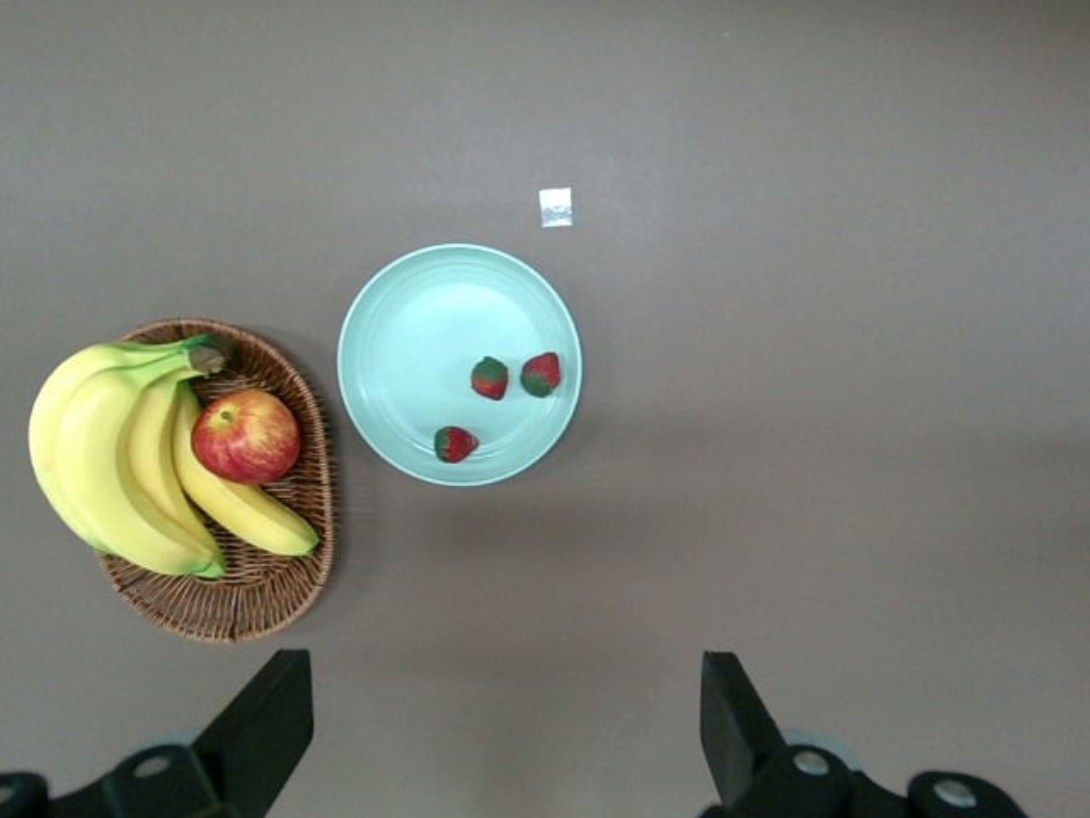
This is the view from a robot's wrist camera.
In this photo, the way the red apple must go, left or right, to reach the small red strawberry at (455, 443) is right.
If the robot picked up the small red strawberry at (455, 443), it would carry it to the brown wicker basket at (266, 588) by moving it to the left in the frame.
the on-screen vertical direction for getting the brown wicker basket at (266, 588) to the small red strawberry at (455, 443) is up
